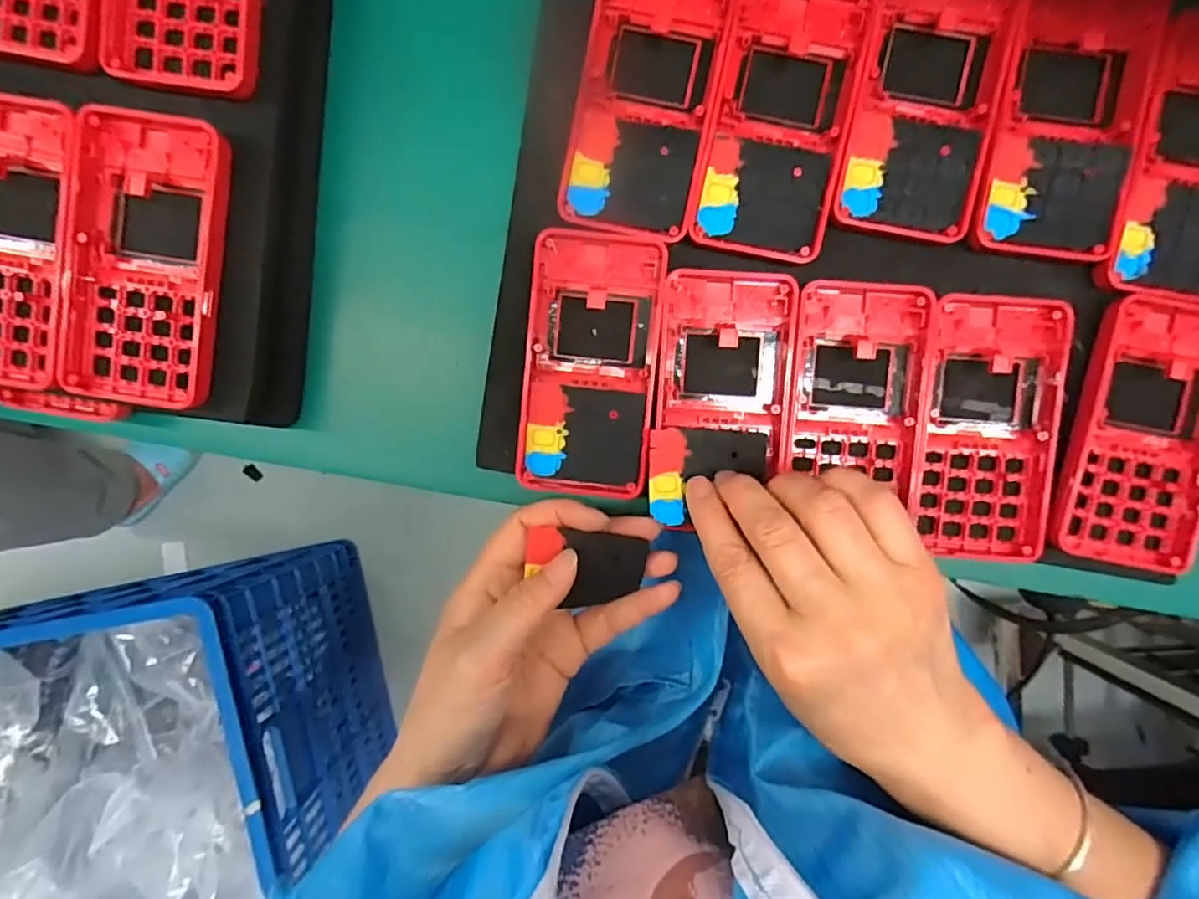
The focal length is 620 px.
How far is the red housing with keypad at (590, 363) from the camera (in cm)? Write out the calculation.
Endpoints: (602, 234), (577, 494)
True size ≈ 12.5 cm
Size in pixels = √((602 − 577)² + (494 − 234)²) = 261 px
Depth = focal length × true size ÷ size in pixels = 620 × 12.5 ÷ 261 = 29.7 cm
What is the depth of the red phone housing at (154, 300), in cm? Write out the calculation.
Endpoints: (158, 113), (136, 407)
True size ≈ 13.1 cm
Size in pixels = √((158 − 136)² + (407 − 113)²) = 295 px
Depth = focal length × true size ÷ size in pixels = 620 × 13.1 ÷ 295 = 27.5 cm
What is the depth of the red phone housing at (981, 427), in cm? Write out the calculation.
Endpoints: (1006, 296), (969, 558)
True size ≈ 12.4 cm
Size in pixels = √((1006 − 969)² + (558 − 296)²) = 265 px
Depth = focal length × true size ÷ size in pixels = 620 × 12.4 ÷ 265 = 29.0 cm
